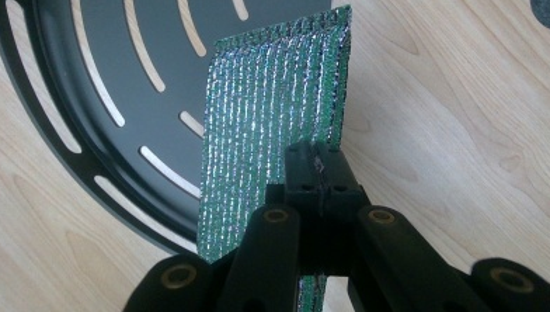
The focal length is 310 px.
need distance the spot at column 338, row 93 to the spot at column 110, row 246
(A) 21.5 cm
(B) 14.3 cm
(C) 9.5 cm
(A)

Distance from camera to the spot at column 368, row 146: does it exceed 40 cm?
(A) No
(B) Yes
(A)

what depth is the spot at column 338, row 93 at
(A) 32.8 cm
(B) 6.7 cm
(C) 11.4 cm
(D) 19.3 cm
(C)

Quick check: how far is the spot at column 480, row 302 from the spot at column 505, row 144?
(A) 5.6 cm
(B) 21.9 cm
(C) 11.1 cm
(B)

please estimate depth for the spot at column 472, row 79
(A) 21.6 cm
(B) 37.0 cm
(A)

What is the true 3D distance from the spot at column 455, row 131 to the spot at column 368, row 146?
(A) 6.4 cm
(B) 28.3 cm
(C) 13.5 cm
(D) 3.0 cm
(A)

